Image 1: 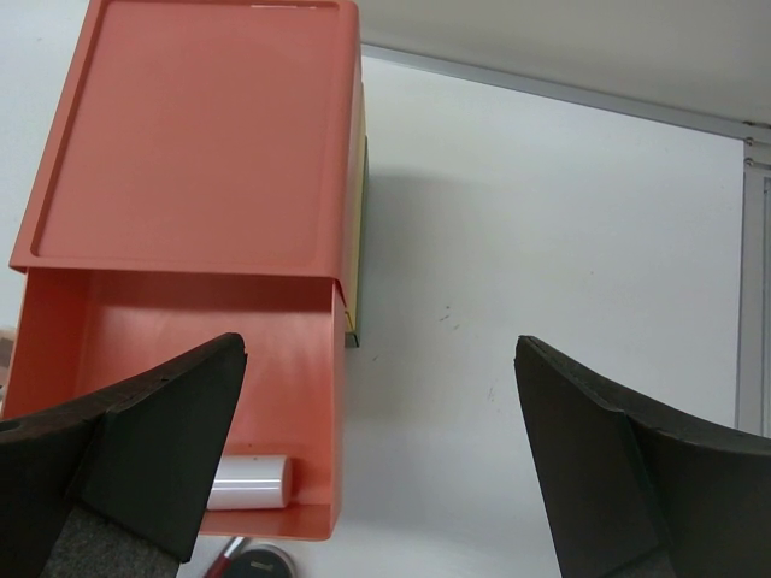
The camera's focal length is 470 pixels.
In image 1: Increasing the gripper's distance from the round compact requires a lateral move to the right.
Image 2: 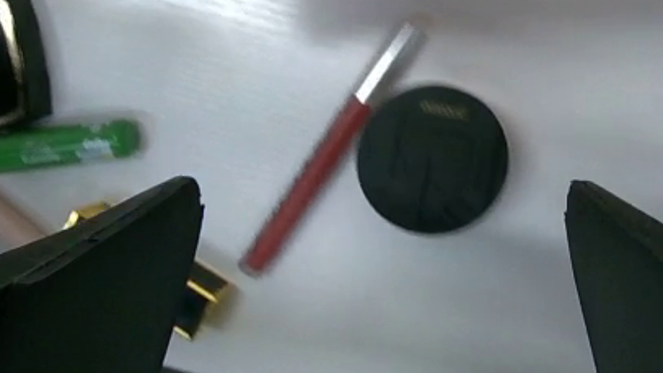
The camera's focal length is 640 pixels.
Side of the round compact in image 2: right.
